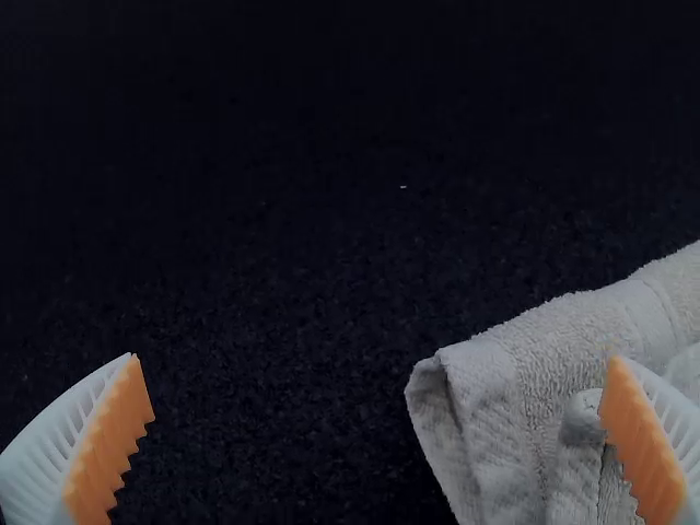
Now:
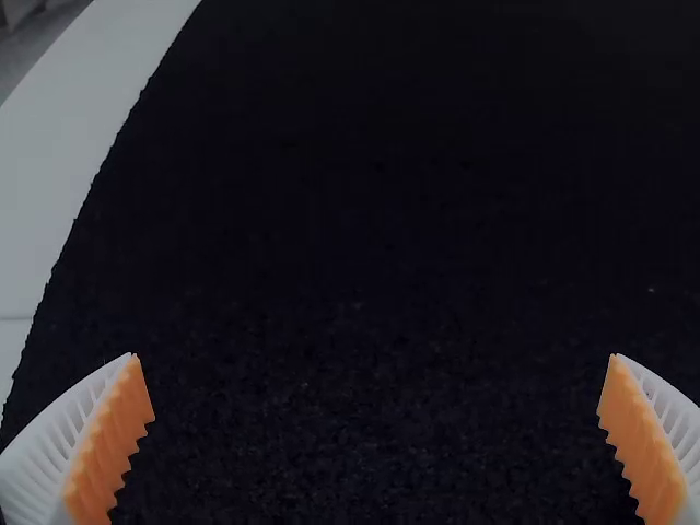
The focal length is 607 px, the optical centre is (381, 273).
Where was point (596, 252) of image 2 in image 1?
[330, 155]
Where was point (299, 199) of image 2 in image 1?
[24, 178]
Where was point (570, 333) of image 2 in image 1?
[293, 261]
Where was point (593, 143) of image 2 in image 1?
[337, 33]
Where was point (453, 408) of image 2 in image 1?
[160, 379]
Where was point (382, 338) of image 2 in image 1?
[88, 311]
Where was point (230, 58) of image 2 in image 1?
out of view
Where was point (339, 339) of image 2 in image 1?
[51, 322]
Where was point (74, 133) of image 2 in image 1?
out of view
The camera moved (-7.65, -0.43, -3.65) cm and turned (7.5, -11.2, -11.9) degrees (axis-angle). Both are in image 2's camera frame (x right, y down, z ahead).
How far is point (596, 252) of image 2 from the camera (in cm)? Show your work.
Match in image 1: (330, 155)
Lens distortion: too large to triangulate
Depth by eye ≈ 29.7 cm
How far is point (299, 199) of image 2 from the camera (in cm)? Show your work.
Match in image 1: (24, 178)
Lens distortion: too large to triangulate
Depth by eye ≈ 33.0 cm
